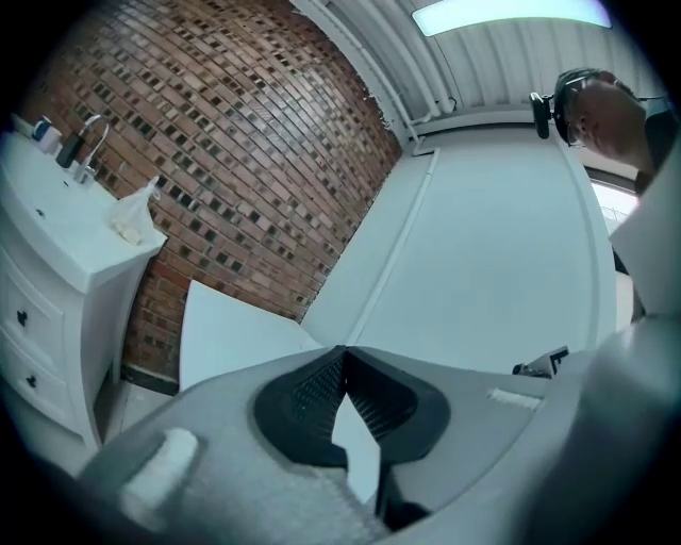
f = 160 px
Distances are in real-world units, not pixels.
point-to-point distance the spot at (380, 197)–the spot at (316, 225):
57.1 centimetres
depth reading for the spot at (216, 148):
48.0 centimetres
the spot at (316, 225) depth:
89.7 centimetres
the spot at (422, 251) depth from viewpoint:
72.4 centimetres
